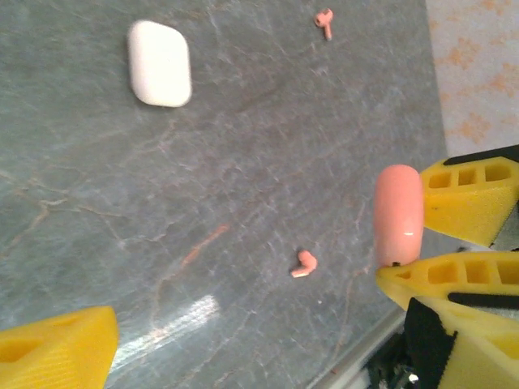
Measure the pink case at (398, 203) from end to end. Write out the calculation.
Real size: about 4.6 cm
Endpoints: (398, 164), (398, 263)
Apparent size = 263 - 164 = 99 px
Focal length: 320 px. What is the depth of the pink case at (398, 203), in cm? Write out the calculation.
Distance = focal length * real size / apparent size = 320 * 4.6 / 99 = 14.9 cm
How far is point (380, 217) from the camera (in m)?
0.143
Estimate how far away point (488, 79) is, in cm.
58.0
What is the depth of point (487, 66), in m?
0.576
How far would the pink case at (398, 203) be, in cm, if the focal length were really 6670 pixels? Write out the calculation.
Distance = focal length * real size / apparent size = 6670 * 4.6 / 99 = 309.9 cm
